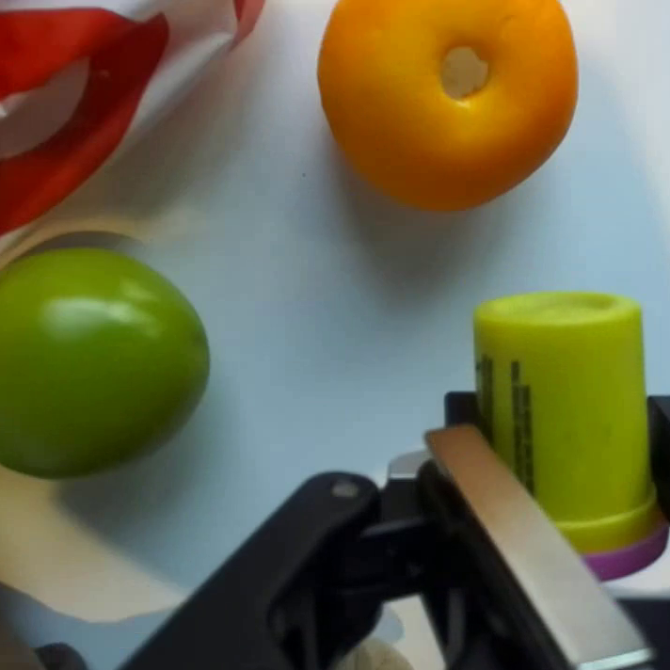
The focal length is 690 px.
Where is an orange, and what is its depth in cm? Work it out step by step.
Pixel: (446, 71)
Edge pixels: (322, 104), (575, 104)
Apparent size = 575 - 322 = 253 px
Actual size ≈ 7.0 cm
Distance from the camera = focal length · actual size / apparent size = 690 · 7.0 / 253 = 19.1 cm
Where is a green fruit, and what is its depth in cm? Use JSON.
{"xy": [53, 379], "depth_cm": 18.0}
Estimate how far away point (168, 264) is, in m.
0.23
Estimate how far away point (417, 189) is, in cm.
19.6
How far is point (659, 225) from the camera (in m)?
0.26
